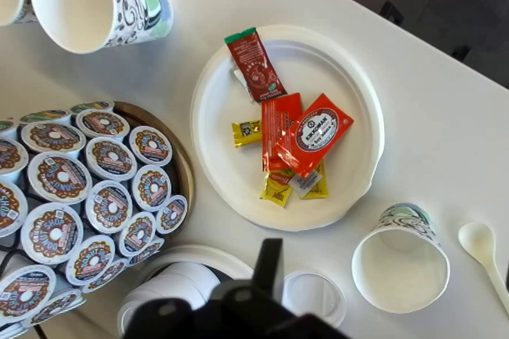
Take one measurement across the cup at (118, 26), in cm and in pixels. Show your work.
True span ≈ 12.5 cm
Opposite edges: (42, 26), (171, 26)
Span in pixels = 171 − 42 = 129 px
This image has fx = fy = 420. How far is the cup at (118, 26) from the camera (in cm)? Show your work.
Distance from the camera = focal length × true span / span in pixels = 420 × 12.5 / 129 = 40.7 cm
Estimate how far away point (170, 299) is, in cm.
11.1
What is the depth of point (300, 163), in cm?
44.2
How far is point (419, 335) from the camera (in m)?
0.527
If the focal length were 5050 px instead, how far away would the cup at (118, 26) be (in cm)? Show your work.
Distance from the camera = focal length × true span / span in pixels = 5050 × 12.5 / 129 = 489.3 cm
